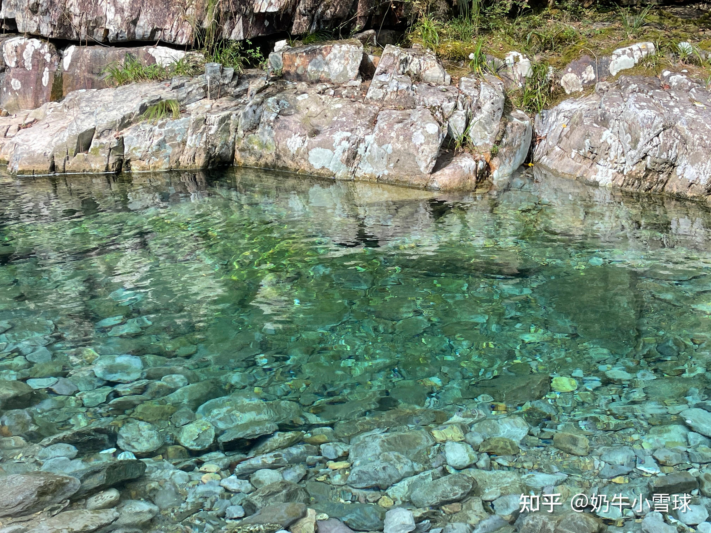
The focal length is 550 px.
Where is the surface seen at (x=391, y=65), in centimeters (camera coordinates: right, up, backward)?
(51, 287, -791)

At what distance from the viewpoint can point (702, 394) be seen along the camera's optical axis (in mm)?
2797

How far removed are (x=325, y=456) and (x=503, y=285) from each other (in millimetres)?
2128

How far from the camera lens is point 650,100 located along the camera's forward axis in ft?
22.6

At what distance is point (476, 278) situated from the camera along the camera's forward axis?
4.17 metres

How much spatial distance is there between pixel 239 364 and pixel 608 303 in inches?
97.4

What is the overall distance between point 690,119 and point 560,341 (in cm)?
482

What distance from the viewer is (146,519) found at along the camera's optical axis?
2.10 metres

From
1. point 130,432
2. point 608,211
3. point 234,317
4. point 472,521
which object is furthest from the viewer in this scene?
point 608,211

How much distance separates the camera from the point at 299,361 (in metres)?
3.13

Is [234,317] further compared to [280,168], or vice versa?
[280,168]

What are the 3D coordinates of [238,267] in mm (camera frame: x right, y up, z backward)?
(-927, -12, -4371)

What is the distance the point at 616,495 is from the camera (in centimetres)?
221

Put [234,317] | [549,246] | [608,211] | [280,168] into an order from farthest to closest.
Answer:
[280,168] → [608,211] → [549,246] → [234,317]

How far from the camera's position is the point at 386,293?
12.9 ft

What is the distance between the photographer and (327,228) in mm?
5285

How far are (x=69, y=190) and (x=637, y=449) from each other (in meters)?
6.51

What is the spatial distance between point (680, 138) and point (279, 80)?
542 cm

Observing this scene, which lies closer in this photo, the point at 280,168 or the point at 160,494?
the point at 160,494

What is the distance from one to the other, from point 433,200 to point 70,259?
3743mm

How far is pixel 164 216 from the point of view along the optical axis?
5.60m

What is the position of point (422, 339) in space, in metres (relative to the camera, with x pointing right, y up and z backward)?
(0.41, -0.44, -3.36)
